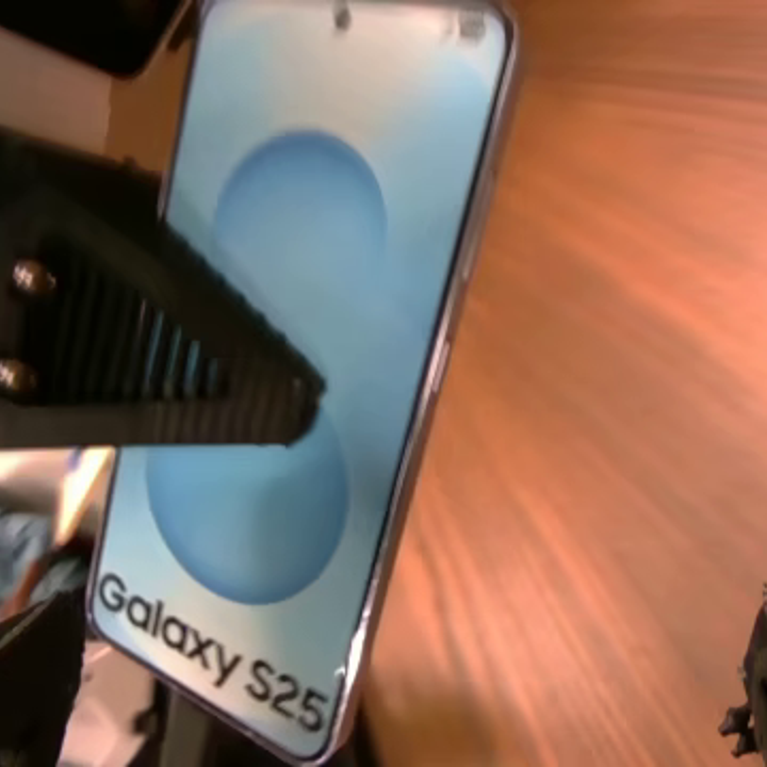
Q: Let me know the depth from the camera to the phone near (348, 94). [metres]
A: 0.119 m
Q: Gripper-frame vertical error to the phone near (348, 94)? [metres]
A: 0.067 m up
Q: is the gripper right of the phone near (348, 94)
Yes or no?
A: yes
